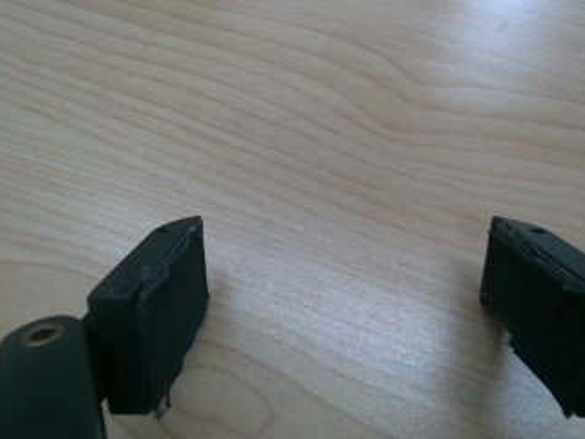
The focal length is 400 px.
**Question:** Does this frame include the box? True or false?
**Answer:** false

